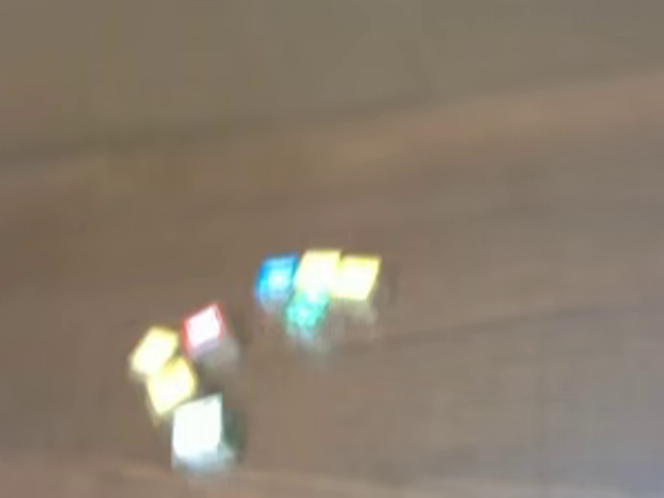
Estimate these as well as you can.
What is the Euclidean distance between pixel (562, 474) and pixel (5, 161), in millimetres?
764

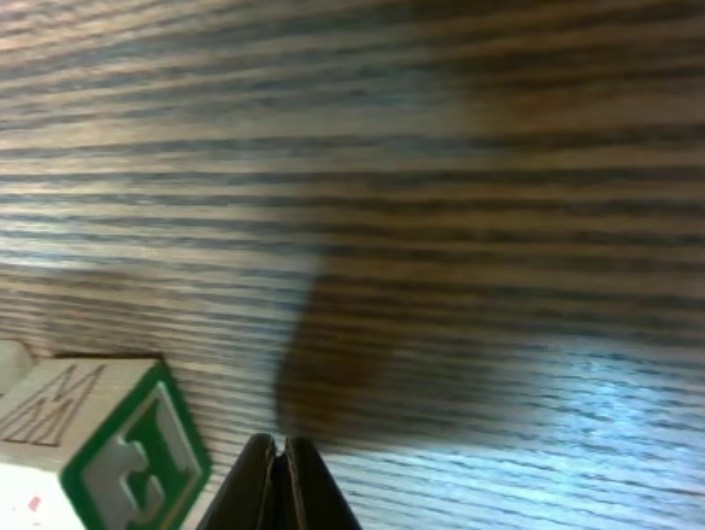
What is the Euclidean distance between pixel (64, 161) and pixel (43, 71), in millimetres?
14

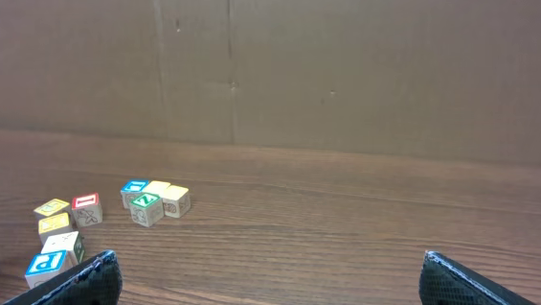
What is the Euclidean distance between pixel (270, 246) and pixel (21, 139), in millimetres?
642

